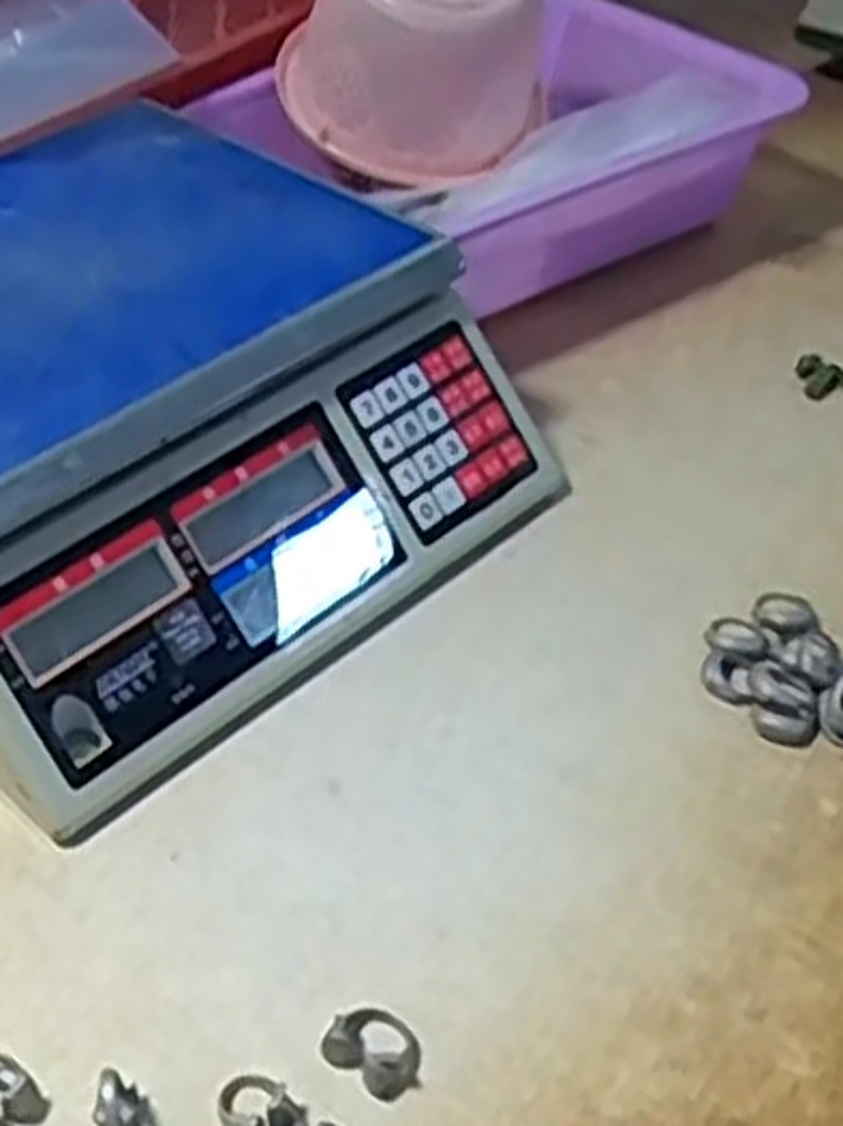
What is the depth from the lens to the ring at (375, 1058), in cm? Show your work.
Edge pixels: (333, 1020), (420, 1084)
Actual size parallel to the image plane ≈ 3.3 cm
Size in pixels = √((420 − 333)² + (1084 − 1020)²) = 108 px
Focal length ≈ 1360 px
Depth = focal length × actual size ÷ size in pixels = 1360 × 3.3 ÷ 108 = 41.6 cm
